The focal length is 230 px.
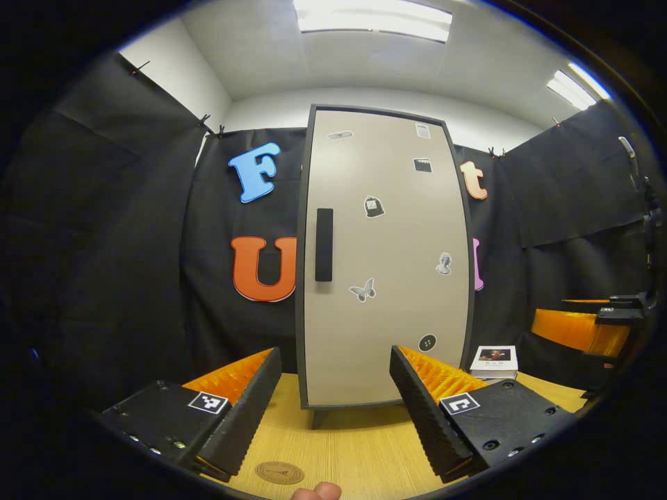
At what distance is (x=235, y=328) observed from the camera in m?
0.800

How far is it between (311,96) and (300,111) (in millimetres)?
235

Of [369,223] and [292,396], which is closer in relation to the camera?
[369,223]

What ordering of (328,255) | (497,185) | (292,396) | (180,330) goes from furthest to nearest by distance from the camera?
(497,185) > (180,330) > (292,396) > (328,255)

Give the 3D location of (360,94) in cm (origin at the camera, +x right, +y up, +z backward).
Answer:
(21.0, 146.7, -140.4)

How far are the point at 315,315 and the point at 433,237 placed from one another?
0.291 metres

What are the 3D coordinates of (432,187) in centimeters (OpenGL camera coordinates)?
(21.6, 15.6, -43.6)

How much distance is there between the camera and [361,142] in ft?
1.469

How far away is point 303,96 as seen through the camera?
143.8 cm

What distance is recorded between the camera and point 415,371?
104mm

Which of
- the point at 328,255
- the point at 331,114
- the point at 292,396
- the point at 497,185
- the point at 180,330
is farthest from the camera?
the point at 497,185

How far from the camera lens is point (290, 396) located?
564 millimetres

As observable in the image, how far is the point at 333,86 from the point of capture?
1460mm

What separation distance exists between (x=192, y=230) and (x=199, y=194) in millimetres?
201

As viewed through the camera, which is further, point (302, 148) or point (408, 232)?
point (302, 148)

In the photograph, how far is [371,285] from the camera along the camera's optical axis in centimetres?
40.4

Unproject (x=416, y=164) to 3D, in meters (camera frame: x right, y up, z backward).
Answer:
(0.185, 0.219, -0.443)

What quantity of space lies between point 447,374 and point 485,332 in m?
1.069

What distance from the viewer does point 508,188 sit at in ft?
2.918

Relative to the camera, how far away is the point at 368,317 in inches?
15.53

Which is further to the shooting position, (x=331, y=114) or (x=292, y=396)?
(x=292, y=396)

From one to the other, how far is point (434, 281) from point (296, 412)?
559 millimetres

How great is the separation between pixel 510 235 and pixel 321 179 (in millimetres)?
1021
